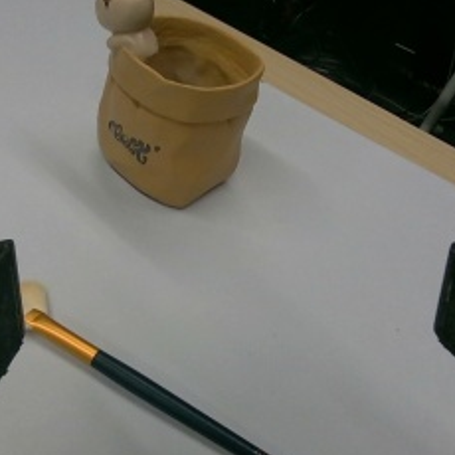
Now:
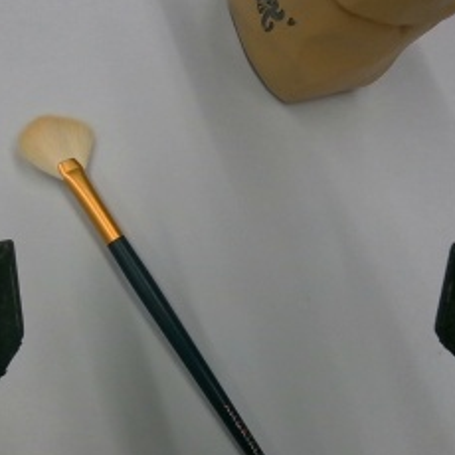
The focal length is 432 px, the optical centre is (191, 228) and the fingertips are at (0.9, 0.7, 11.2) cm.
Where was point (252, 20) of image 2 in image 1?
[130, 162]
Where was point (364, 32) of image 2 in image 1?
[207, 133]
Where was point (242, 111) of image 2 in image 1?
[151, 226]
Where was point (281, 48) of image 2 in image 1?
[159, 170]
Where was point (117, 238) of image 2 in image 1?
[96, 353]
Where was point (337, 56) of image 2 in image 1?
[199, 157]
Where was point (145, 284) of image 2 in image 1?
[135, 378]
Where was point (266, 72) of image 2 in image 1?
[156, 191]
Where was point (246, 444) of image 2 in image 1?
out of view
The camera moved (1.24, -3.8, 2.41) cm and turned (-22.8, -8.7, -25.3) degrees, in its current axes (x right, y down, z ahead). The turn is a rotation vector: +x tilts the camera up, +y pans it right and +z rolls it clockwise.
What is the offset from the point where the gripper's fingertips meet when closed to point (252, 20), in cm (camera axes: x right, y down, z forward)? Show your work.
Match in image 1: (130, 162)
Lens distortion: small
With the camera's turn undone = (130, 162) rotated by (22.8, 8.7, 25.3) degrees = (272, -39)
Disparity in y = -39 - 20 = -59 px
Pixels from centre = -39 - 228 = -267 px
Depth = (focal length * move down - pixels from centre * move ahead) / disparity = (432 * (-3.8) - (-267) * 2.41) / (-59) = (-1641.6 - (-643.47)) / (-59) = -998.13 / (-59) = 16.9 cm
Right of the camera = (x - centre x) * depth / focal length = (252 - 191) * 16.9 / 432 = 2.4 cm
Down from the camera = (y - centre y) * depth / focal length = (20 - 228) * 16.9 / 432 = -8.1 cm
Offset = (right, down, depth) - fingertips = (2.4, -8.1, 16.9) - (0.9, 0.7, 11.2) = (1.5, -8.8, 5.7) cm
Between the fingers? no
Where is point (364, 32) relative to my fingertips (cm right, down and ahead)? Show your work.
Match in image 1: (207, 133)
Lens distortion: small
With the camera's turn undone = (207, 133) rotated by (22.8, 8.7, 25.3) degrees = (373, -39)
Disparity in y = -39 - 32 = -71 px
Pixels from centre = -39 - 228 = -267 px
Depth = (focal length * move down - pixels from centre * move ahead) / disparity = (432 * (-3.8) - (-267) * 2.41) / (-71) = (-1641.6 - (-643.47)) / (-71) = -998.13 / (-71) = 14.1 cm
Right of the camera = (x - centre x) * depth / focal length = (364 - 191) * 14.1 / 432 = 5.6 cm
Down from the camera = (y - centre y) * depth / focal length = (32 - 228) * 14.1 / 432 = -6.4 cm
Offset = (right, down, depth) - fingertips = (5.6, -6.4, 14.1) - (0.9, 0.7, 11.2) = (4.7, -7.1, 2.9) cm
Between the fingers? no
